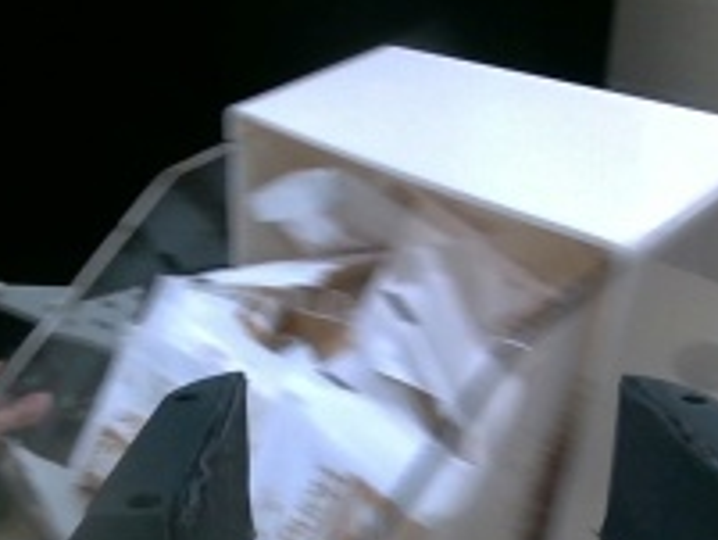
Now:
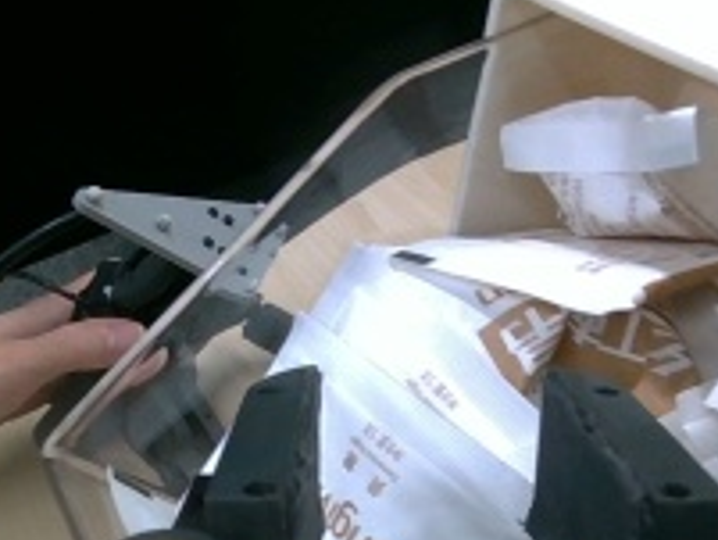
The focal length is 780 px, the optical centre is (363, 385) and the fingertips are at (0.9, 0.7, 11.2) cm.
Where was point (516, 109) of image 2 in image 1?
[255, 184]
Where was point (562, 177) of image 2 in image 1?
[288, 221]
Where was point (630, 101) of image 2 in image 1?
[313, 173]
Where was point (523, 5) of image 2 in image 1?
[243, 122]
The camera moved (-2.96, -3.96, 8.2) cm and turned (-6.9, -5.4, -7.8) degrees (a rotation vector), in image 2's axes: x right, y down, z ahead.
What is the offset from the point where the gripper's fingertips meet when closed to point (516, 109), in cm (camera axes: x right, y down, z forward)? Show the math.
In image 1: (255, 184)
Lens distortion: small
With the camera's turn undone = (255, 184) rotated by (6.9, 5.4, 7.8) degrees = (362, 74)
Parallax in x = 362 - 516 = -154 px
Pixels from centre = 362 - 363 = -1 px
Depth = (focal length * move right - pixels from centre * move ahead) / parallax = (780 * (-2.96) - (-1) * 8.2) / (-154) = (-2308.8 - (-8.2)) / (-154) = -2300.6 / (-154) = 14.9 cm
Right of the camera = (x - centre x) * depth / focal length = (516 - 363) * 14.9 / 780 = 2.9 cm
Down from the camera = (y - centre y) * depth / focal length = (109 - 385) * 14.9 / 780 = -5.3 cm
Offset = (right, down, depth) - fingertips = (2.9, -5.3, 14.9) - (0.9, 0.7, 11.2) = (2.0, -6.0, 3.7) cm
Between the fingers? no
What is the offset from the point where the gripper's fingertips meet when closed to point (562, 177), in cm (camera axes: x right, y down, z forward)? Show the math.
In image 1: (288, 221)
Lens distortion: small
With the camera's turn undone = (288, 221) rotated by (6.9, 5.4, 7.8) degrees = (390, 117)
Parallax in x = 390 - 562 = -172 px
Pixels from centre = 390 - 363 = 27 px
Depth = (focal length * move right - pixels from centre * move ahead) / parallax = (780 * (-2.96) - 27 * 8.2) / (-172) = (-2308.8 - 221.4) / (-172) = -2530.2 / (-172) = 14.7 cm
Right of the camera = (x - centre x) * depth / focal length = (562 - 363) * 14.7 / 780 = 3.8 cm
Down from the camera = (y - centre y) * depth / focal length = (177 - 385) * 14.7 / 780 = -3.9 cm
Offset = (right, down, depth) - fingertips = (3.8, -3.9, 14.7) - (0.9, 0.7, 11.2) = (2.9, -4.6, 3.5) cm
Between the fingers? no
